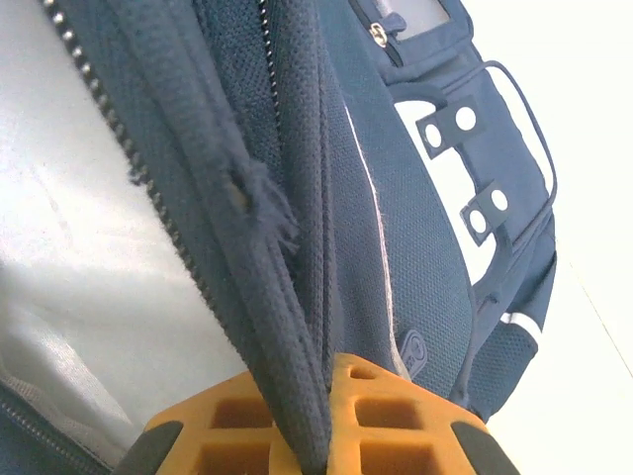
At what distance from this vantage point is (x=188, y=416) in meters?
0.065

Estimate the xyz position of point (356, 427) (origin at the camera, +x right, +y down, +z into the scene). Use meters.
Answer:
(0.006, 0.031, 0.062)

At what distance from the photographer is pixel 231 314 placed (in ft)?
0.192

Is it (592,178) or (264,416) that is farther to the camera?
(592,178)

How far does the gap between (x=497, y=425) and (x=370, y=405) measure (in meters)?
0.273

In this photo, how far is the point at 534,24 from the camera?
1.448ft

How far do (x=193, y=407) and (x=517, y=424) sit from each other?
12.49 inches

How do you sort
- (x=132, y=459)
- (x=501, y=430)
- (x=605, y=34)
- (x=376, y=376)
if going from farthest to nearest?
(x=605, y=34), (x=501, y=430), (x=376, y=376), (x=132, y=459)

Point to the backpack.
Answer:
(396, 247)

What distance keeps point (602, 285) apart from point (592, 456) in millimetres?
221

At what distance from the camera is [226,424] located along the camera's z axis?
0.227 feet

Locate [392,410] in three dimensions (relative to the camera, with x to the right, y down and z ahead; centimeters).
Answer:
(1.4, 3.3, 7.2)

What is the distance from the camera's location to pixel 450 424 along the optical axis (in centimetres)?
6.3

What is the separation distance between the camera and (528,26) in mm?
447

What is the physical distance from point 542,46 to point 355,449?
20.80 inches

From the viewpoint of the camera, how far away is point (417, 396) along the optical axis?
72 mm

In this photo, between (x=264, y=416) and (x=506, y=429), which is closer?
(x=264, y=416)

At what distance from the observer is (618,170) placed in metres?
0.441
